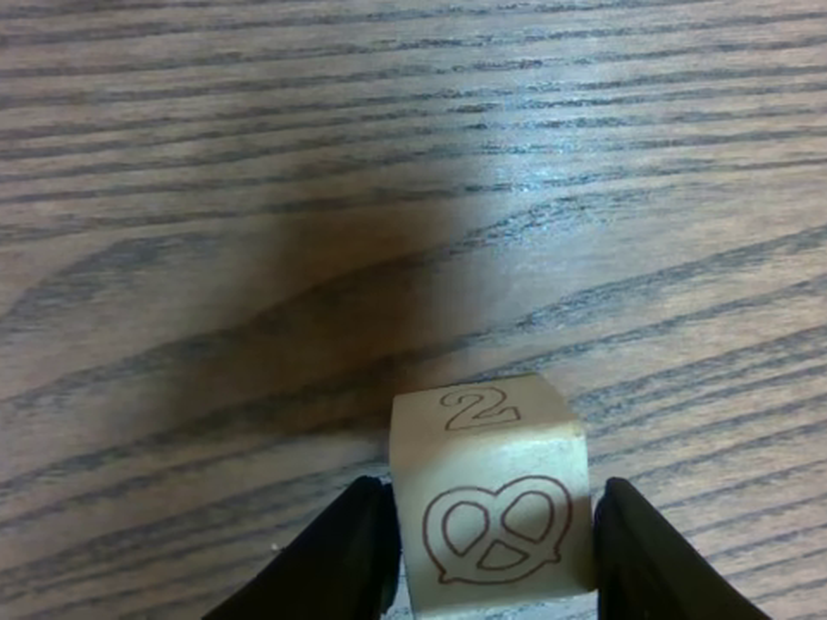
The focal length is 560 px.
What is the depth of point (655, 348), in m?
0.12
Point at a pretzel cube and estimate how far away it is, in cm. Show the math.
Pixel: (486, 438)
Edges: (398, 509), (587, 481)
Size in pixels = √((587 − 398)² + (509 − 481)²) = 191 px
Actual size ≈ 3.0 cm
Depth = focal length × actual size / size in pixels = 560 × 3.0 / 191 = 8.8 cm
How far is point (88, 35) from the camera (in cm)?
9.7
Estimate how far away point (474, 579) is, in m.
0.09
